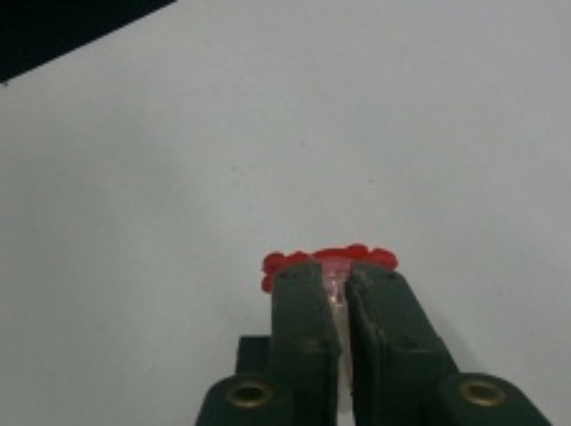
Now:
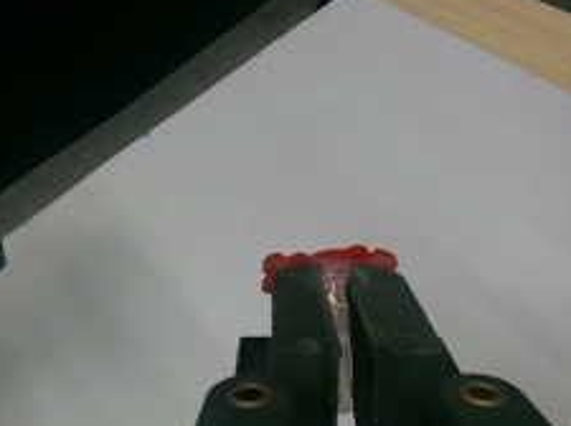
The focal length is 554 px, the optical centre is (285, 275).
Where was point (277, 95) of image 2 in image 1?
out of view
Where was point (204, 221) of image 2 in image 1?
[421, 158]
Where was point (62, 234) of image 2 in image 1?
[80, 134]
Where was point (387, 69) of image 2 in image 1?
out of view
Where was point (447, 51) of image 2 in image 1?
out of view
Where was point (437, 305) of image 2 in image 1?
out of view
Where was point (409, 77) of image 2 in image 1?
out of view
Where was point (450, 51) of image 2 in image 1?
out of view
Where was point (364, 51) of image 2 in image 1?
out of view
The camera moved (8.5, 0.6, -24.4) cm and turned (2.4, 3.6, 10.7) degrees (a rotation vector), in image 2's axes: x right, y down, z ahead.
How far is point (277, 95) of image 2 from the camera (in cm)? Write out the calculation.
In image 1: out of view, so can't triangulate
Estimated depth ≈ 46.6 cm
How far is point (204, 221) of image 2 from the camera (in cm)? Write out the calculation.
In image 1: (421, 158)
Lens distortion: small
With the camera's turn undone = (421, 158) rotated by (-2.4, -3.6, -10.7) degrees = (362, 164)
Parallax in x = 362 − 204 = 158 px
Pixels from centre = 362 − 285 = 77 px
Depth = (focal length × move right − pixels from centre × move ahead) ÷ parallax = (554 × 8.5 − 77 × (-24.4)) ÷ 158 = (4709 − (-1878.8)) ÷ 158 = 6587.8 ÷ 158 = 41.7 cm
